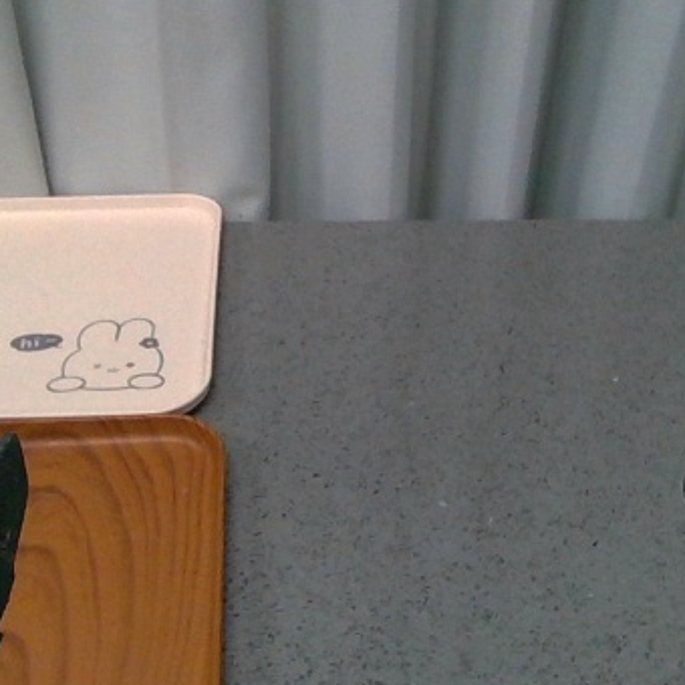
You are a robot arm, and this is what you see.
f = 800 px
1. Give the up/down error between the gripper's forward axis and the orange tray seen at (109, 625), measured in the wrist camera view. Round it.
The orange tray is 23 cm down.
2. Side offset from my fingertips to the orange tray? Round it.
8 cm left or so.
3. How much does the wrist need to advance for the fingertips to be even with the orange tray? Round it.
It's 14 cm.
